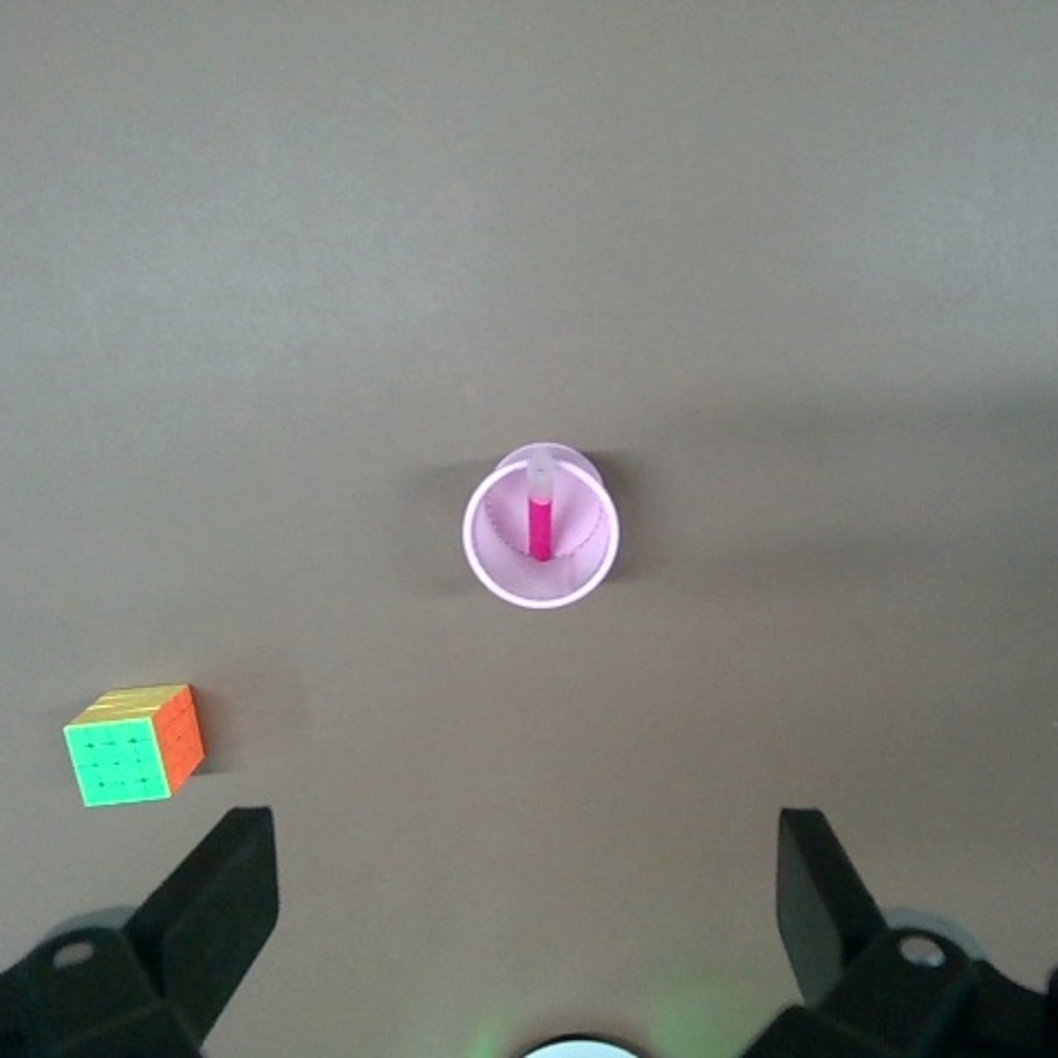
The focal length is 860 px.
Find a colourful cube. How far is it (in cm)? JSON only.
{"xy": [137, 743], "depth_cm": 56.7}
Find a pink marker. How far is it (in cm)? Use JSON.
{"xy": [543, 468], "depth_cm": 48.3}
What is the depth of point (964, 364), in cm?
57.7
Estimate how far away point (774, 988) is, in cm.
69.0
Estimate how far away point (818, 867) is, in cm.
12.7
